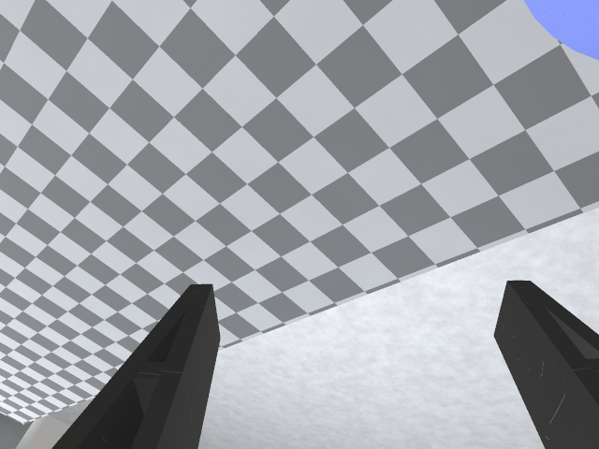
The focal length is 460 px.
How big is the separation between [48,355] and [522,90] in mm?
588

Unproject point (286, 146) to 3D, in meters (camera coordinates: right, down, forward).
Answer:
(-0.007, -0.045, 0.263)

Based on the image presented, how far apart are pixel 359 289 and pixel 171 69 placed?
19.4 cm

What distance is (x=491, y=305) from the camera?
165.8 centimetres

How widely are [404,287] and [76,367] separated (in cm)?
132.3

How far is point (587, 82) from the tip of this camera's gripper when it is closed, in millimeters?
172

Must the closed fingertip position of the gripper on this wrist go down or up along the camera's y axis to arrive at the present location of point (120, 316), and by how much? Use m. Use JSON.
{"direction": "down", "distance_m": 0.072}

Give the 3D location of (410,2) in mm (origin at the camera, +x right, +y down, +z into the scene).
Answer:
(48, -95, 196)

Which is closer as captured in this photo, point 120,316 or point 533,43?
point 533,43

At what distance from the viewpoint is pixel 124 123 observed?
28.0 centimetres

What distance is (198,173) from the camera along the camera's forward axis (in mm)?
294

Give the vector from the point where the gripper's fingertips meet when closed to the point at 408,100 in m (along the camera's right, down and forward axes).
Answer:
(0.041, -0.080, 0.126)

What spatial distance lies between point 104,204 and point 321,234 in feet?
0.537

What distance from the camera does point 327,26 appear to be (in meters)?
0.211

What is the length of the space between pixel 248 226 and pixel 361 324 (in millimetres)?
1691

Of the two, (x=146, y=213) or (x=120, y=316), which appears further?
(x=120, y=316)

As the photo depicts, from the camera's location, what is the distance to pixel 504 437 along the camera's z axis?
2.289 metres

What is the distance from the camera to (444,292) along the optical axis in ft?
5.485

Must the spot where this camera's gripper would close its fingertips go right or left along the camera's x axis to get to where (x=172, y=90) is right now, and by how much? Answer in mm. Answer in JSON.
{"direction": "left", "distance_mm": 84}

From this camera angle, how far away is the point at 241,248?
0.334m

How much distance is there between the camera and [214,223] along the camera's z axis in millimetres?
322

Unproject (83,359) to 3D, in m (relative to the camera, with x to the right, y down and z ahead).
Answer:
(-0.257, 0.161, 0.545)

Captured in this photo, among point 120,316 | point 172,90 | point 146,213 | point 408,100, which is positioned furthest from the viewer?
point 120,316

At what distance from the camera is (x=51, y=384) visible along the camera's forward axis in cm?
63.3

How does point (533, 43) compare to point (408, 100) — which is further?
point (408, 100)

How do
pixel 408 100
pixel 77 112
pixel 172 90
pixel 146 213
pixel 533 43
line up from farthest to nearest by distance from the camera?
pixel 146 213 → pixel 77 112 → pixel 172 90 → pixel 408 100 → pixel 533 43
